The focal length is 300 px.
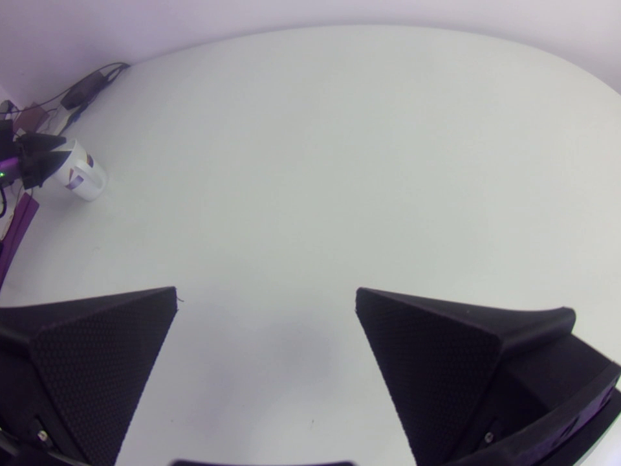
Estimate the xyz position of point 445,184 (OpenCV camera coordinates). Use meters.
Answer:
(0.137, -0.046, 0.273)

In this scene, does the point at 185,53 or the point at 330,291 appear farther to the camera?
the point at 185,53

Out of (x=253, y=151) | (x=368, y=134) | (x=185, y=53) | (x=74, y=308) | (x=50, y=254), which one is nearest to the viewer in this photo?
(x=74, y=308)

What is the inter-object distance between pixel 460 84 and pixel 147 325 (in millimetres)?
427

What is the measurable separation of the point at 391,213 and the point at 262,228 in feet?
0.427

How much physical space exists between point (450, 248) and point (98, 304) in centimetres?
25.8

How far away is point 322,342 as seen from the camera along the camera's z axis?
9.38 inches

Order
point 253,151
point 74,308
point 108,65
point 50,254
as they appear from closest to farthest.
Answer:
1. point 74,308
2. point 253,151
3. point 50,254
4. point 108,65

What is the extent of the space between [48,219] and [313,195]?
0.597 m

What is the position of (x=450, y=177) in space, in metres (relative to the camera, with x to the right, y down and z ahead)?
(0.145, -0.054, 0.275)

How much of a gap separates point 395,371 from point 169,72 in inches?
29.88

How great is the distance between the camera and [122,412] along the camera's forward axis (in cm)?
6.1

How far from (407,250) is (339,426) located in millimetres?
161

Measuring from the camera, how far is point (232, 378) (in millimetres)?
239

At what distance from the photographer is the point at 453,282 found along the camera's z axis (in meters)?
0.232

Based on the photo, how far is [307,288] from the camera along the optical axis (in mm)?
263

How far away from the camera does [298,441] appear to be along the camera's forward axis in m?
0.201

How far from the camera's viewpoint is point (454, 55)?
0.359 m

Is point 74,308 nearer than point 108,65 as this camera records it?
Yes

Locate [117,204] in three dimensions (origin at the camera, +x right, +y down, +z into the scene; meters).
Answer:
(-0.305, -0.043, 0.398)

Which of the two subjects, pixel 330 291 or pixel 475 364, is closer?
pixel 475 364

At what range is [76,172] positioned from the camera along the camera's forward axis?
0.365 metres

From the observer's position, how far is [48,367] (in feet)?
0.118
